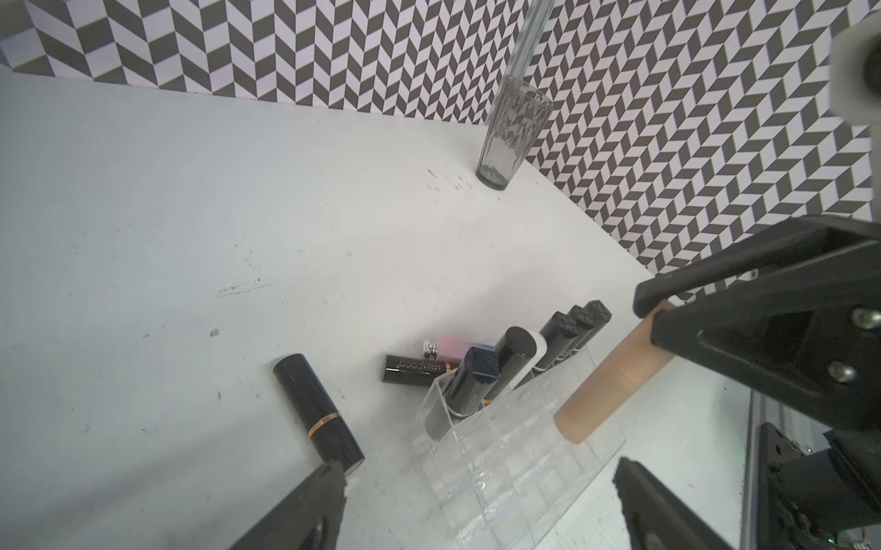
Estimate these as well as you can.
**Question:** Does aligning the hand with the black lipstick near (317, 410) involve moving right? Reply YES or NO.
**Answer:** NO

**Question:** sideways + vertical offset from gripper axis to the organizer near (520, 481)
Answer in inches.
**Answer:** The gripper should go 1.6 inches right and 5.3 inches down.

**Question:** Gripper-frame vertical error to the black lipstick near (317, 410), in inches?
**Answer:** It's 2.4 inches down.

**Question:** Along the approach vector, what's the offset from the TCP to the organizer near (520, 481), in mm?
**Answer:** 87 millimeters forward.

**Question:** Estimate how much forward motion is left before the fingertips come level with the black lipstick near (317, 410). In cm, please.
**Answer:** Something like 8.2 centimeters.

